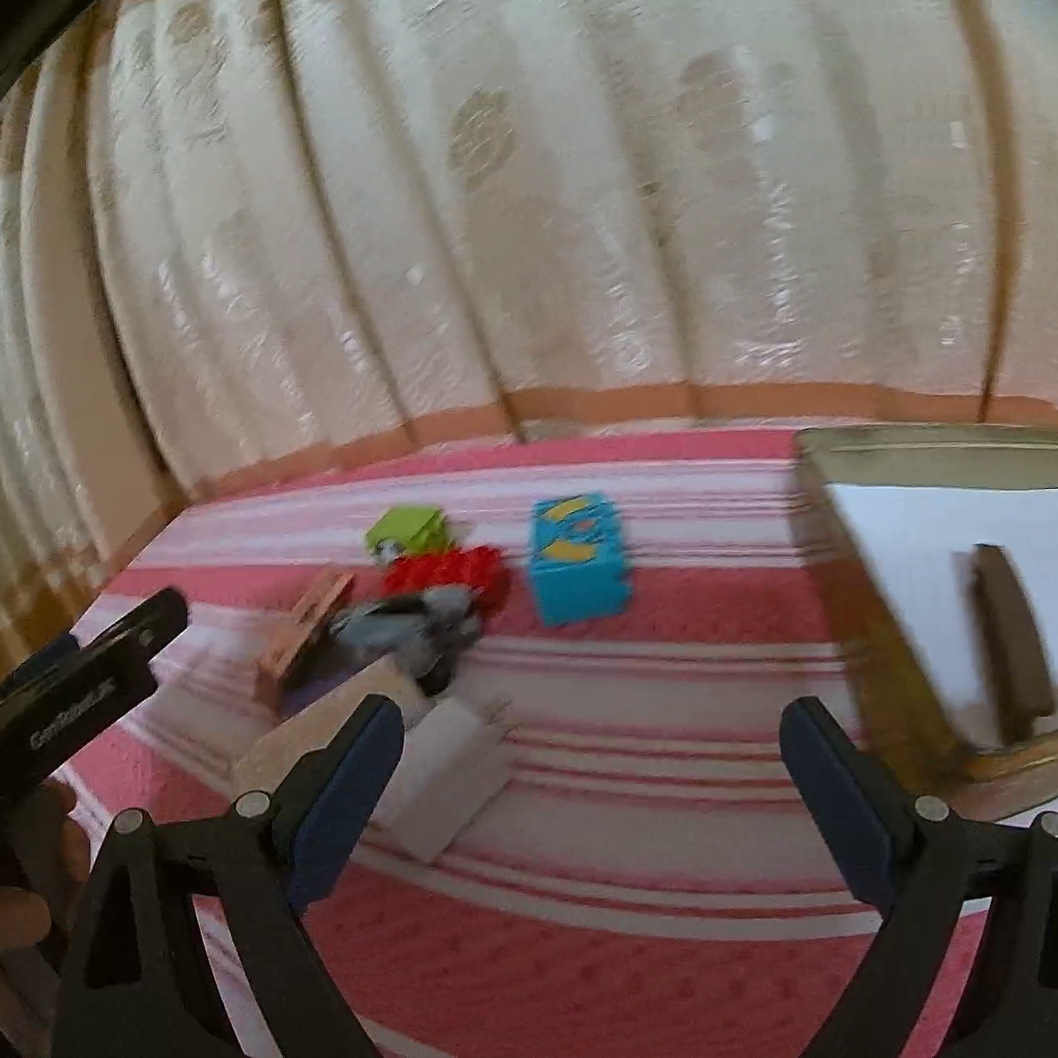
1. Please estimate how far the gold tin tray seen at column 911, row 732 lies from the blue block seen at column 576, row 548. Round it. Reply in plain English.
~15 centimeters
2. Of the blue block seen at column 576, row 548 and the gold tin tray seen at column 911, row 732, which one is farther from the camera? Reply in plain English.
It's the blue block.
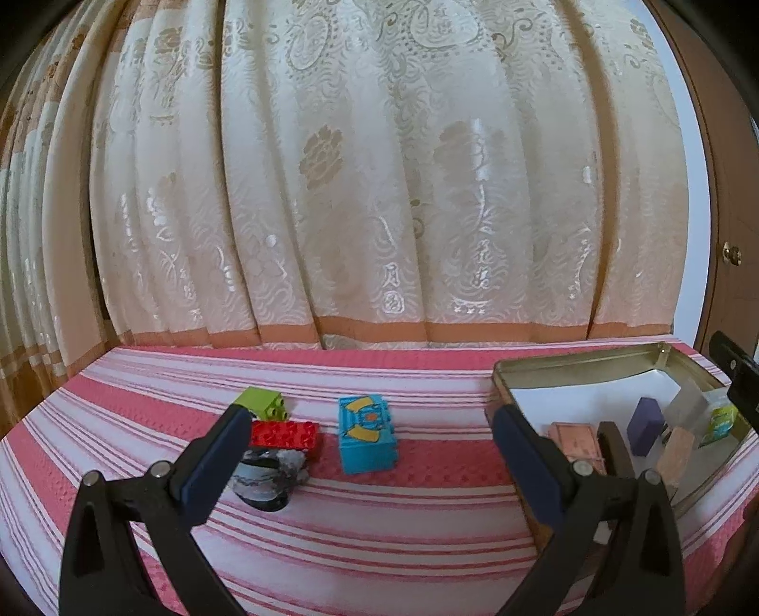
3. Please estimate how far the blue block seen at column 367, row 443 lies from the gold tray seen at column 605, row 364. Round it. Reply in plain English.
~28 centimeters
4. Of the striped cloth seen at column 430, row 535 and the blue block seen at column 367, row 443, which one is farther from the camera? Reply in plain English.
It's the blue block.
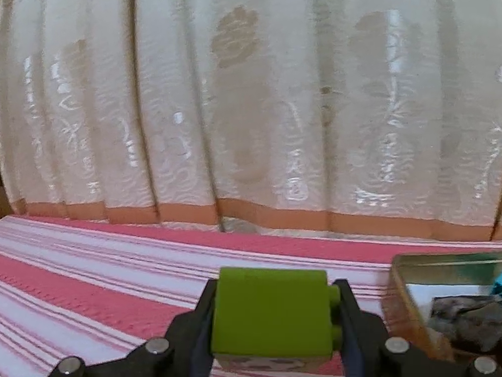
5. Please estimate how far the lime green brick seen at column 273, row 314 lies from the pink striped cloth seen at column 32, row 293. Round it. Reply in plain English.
~33 centimeters
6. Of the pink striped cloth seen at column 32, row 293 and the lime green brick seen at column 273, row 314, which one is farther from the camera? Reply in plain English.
It's the pink striped cloth.
